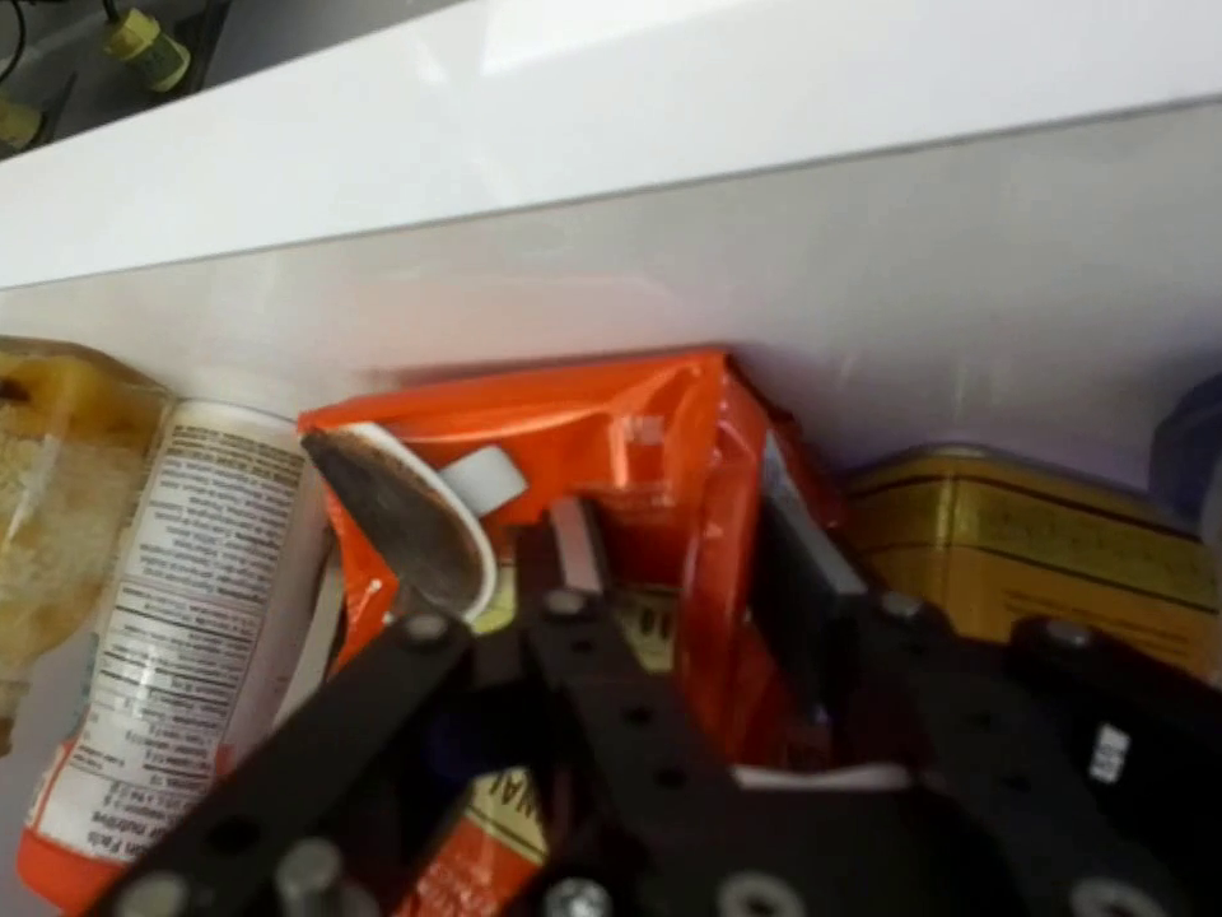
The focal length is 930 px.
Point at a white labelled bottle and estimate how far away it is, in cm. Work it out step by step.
Location: (196, 586)
Opposite edges: (118, 865), (276, 418)
Span in the image = sqrt((276 - 118)^2 + (865 - 418)^2) = 474 px
Actual span: about 12.6 cm
Depth = focal length * actual span / span in the image = 930 * 12.6 / 474 = 24.7 cm
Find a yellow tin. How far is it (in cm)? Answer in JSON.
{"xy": [1035, 547], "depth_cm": 16.7}
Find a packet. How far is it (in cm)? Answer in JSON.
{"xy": [528, 413], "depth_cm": 16.9}
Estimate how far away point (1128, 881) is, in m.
0.074
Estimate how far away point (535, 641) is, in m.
0.121
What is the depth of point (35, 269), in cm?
20.8
